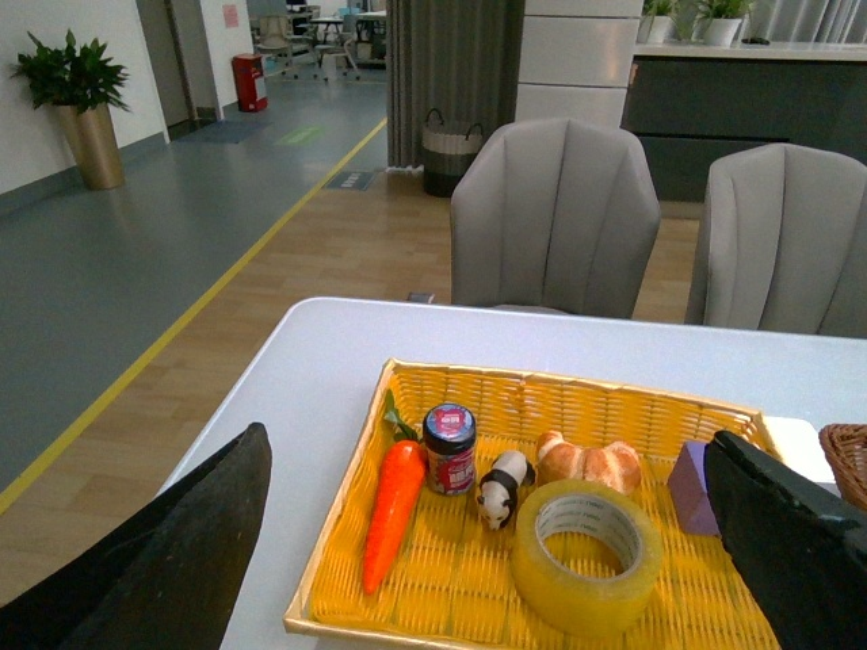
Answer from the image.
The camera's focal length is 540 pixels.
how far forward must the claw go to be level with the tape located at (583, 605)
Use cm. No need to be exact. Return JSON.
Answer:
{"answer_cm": 15}
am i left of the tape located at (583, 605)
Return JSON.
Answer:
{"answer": true}
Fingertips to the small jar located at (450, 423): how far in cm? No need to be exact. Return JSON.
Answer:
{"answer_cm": 38}
